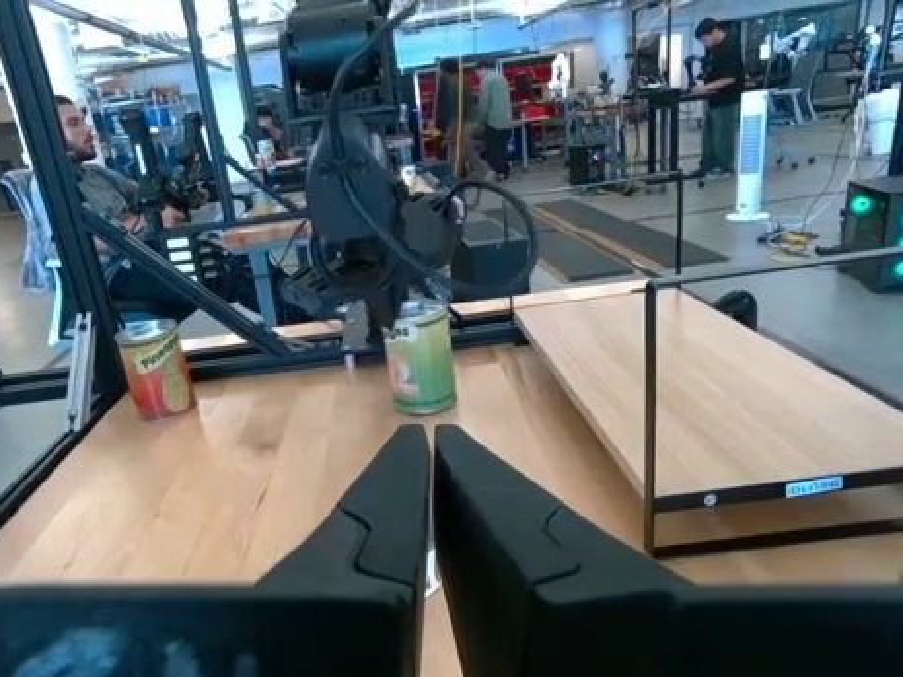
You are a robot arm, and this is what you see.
Before I do anything, I need to know how wide the green can at (419,358) is. Reply in plain English. Maybe 6.3 centimeters.
Measure the green can at (419,358) for me, longest side. Reply in plain English. 11.8 centimeters or so.
